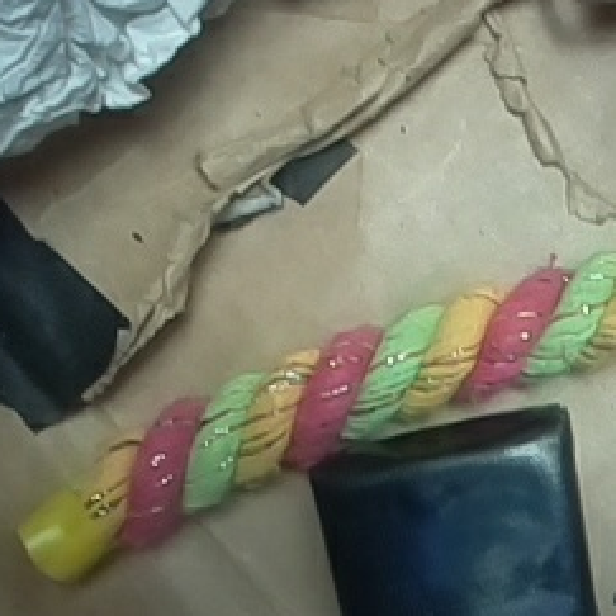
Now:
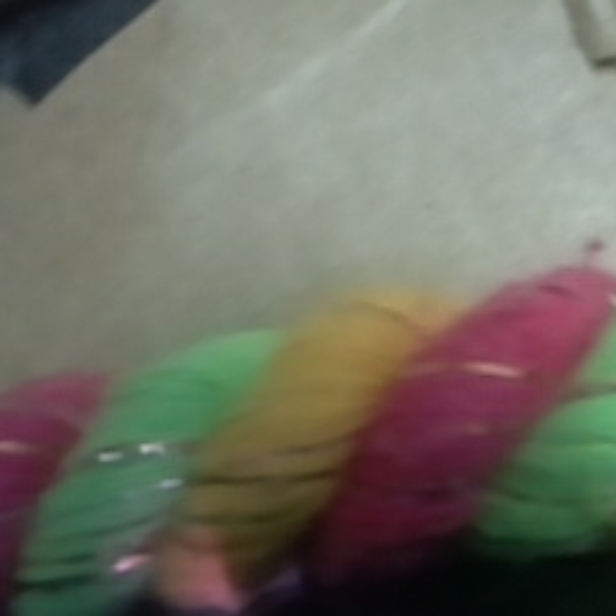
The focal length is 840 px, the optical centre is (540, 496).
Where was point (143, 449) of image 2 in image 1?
[402, 355]
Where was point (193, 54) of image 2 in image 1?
[373, 176]
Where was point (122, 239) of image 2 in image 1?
[353, 260]
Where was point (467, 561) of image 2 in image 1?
[517, 376]
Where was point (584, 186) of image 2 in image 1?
[544, 217]
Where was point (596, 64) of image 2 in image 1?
[544, 164]
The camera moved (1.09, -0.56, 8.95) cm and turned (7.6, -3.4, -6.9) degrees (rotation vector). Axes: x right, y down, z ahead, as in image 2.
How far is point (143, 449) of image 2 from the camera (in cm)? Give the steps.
Same point in image 1: (402, 355)
Lens distortion: too large to triangulate
Estimated depth ~ 5.0 cm
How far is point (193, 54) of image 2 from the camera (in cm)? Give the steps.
Same point in image 1: (373, 176)
Lens distortion: too large to triangulate
Estimated depth ~ 5.9 cm
